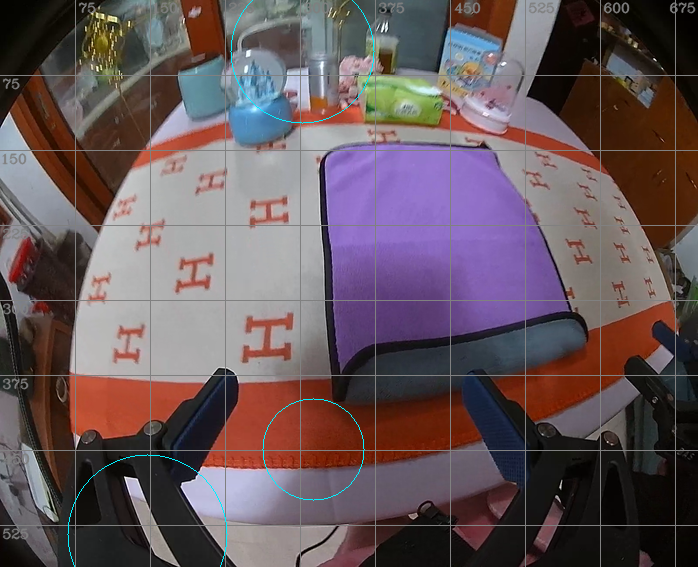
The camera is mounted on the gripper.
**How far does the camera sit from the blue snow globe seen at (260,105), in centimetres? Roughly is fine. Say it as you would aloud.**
Twenty-nine centimetres

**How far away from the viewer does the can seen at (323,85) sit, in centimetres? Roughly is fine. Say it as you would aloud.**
Thirty-four centimetres

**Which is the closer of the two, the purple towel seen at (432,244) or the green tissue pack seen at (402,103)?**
The purple towel

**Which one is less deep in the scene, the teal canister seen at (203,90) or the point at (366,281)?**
The point at (366,281)

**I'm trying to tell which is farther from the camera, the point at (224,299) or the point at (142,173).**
The point at (142,173)

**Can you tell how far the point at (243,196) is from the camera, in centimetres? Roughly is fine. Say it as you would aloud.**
Thirty centimetres

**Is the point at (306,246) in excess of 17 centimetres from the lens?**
Yes

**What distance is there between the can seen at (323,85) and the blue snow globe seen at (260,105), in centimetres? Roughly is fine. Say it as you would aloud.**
Thirteen centimetres

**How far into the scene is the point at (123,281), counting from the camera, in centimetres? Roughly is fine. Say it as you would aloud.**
Twenty-five centimetres

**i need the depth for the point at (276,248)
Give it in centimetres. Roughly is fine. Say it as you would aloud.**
Twenty-seven centimetres

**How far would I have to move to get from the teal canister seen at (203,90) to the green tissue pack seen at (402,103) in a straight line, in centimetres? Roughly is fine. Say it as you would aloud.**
Thirty-seven centimetres

